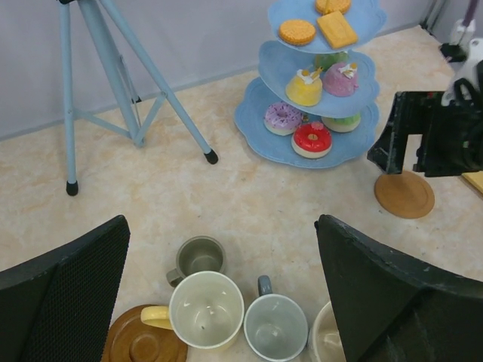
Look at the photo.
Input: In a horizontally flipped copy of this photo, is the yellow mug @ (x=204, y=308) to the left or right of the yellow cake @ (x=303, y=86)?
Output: Right
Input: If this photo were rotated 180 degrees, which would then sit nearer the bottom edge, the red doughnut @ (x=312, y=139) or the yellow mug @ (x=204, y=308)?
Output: The red doughnut
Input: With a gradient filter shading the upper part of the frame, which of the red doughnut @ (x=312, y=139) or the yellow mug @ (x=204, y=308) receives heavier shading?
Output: The red doughnut
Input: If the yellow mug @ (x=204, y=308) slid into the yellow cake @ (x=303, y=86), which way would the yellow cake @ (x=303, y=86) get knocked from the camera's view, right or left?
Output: Right
